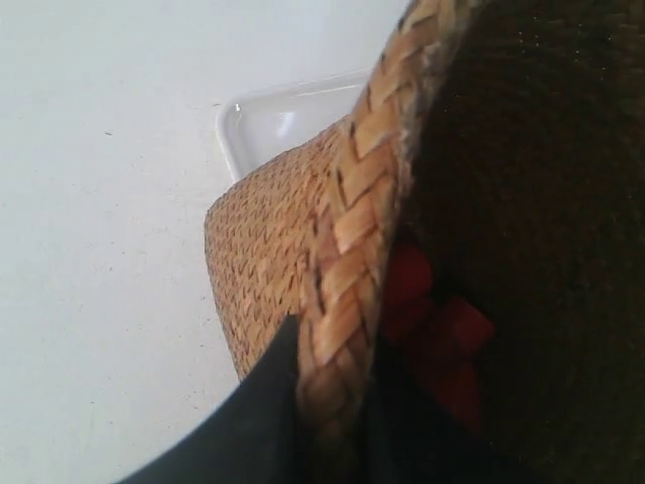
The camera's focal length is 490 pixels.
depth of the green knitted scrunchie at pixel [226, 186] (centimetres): no green knitted scrunchie visible
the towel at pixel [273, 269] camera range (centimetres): towel not found
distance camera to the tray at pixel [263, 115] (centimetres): 43.2
